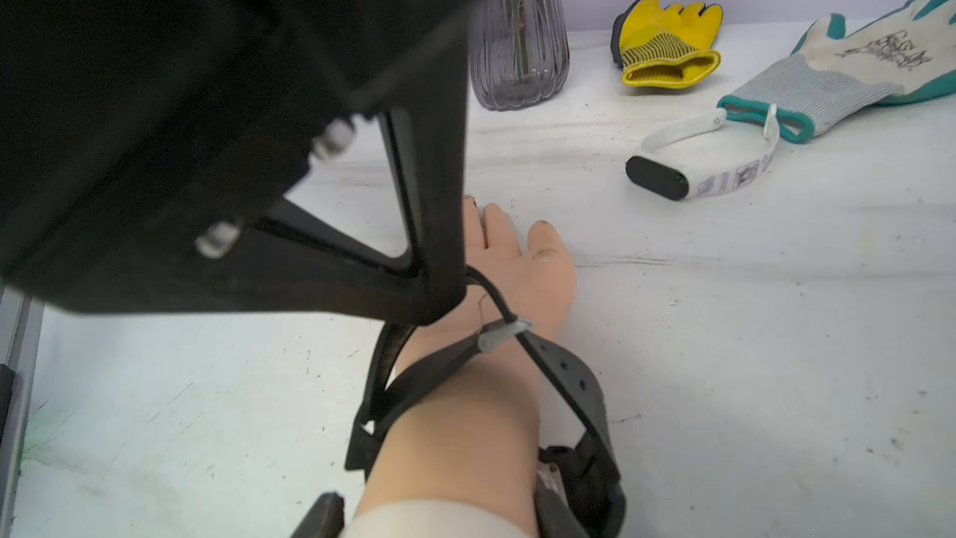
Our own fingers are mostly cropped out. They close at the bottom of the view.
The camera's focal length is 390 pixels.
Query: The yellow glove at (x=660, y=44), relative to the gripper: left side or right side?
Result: right
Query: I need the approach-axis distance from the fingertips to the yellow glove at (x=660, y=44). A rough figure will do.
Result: 34 centimetres
